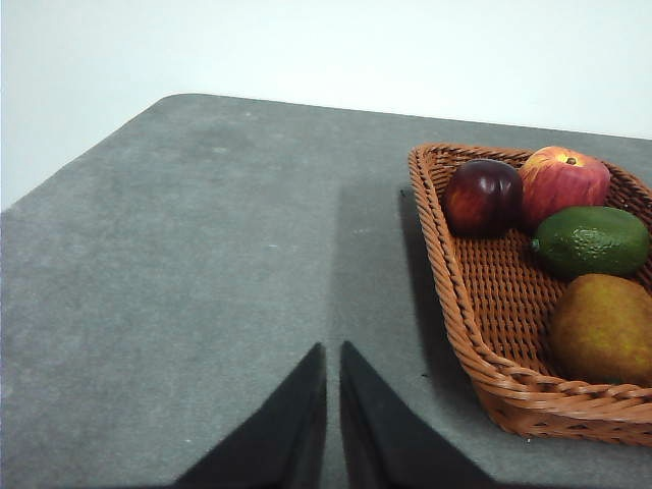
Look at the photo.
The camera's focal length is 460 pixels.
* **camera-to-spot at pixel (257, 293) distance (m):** 0.327
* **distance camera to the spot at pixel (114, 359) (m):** 0.268
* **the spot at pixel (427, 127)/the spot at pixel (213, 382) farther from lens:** spot at pixel (427, 127)
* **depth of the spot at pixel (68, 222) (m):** 0.387
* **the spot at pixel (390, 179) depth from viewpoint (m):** 0.509
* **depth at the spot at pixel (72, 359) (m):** 0.266
